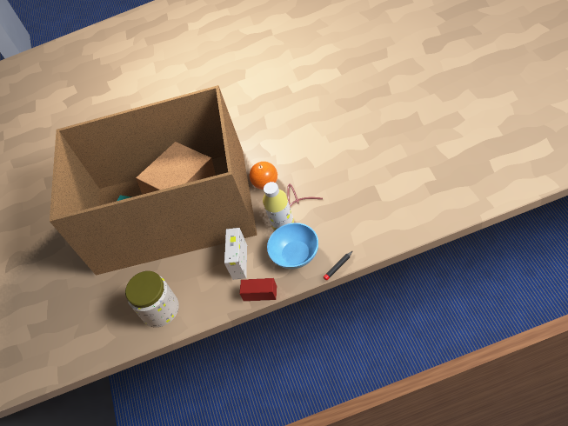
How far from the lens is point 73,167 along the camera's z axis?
1438mm

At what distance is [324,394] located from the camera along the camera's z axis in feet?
6.603

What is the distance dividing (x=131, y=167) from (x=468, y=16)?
95.3 cm

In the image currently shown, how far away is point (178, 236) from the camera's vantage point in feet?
4.475

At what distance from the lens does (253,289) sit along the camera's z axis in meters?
1.289

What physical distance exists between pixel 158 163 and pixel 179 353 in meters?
0.985

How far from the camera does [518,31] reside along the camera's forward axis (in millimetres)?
1613

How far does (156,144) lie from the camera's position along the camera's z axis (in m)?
1.490

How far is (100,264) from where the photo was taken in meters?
1.401

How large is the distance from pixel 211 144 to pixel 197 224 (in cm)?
26.0

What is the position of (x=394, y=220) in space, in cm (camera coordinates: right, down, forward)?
(23.4, 1.6, 136.4)

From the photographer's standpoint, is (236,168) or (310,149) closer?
(236,168)

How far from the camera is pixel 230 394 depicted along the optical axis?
2.070m

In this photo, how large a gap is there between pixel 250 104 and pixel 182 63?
29.1 cm

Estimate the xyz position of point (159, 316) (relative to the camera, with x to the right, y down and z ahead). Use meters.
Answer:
(-0.253, 0.209, 1.283)

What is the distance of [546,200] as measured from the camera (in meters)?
1.341

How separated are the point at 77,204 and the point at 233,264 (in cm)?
39.3

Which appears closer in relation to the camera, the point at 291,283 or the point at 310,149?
the point at 291,283

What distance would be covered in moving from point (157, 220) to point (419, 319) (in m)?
1.109

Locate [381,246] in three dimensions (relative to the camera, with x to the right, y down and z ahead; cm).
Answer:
(20.2, 7.0, 133.4)
